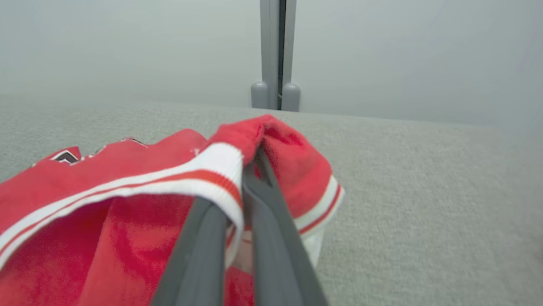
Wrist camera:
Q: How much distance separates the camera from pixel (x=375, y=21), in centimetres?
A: 49.2
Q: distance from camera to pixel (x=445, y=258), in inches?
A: 8.1
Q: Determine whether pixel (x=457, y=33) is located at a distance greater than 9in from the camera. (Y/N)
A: Y
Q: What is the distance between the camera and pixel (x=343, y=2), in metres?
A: 0.477
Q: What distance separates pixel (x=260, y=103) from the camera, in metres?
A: 0.641
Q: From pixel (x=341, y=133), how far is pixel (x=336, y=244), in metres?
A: 0.142
